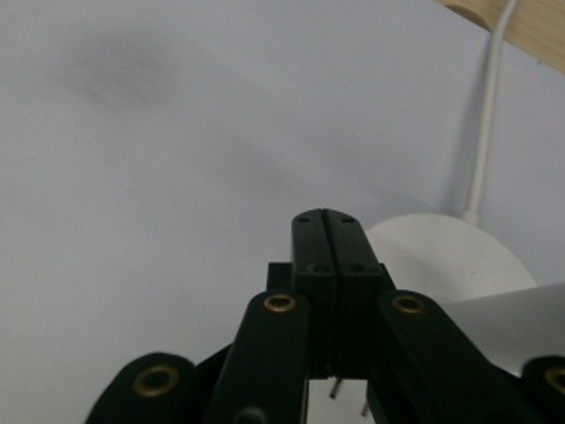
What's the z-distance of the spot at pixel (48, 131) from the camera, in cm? 19.0 centimeters
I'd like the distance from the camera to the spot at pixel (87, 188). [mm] 183 millimeters
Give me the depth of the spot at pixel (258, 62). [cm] 21.5 centimeters
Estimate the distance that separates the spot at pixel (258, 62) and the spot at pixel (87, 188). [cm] 11.2 centimeters
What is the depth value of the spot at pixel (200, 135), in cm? 19.7 centimeters
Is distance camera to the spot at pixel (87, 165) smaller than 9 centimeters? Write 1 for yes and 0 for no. 0
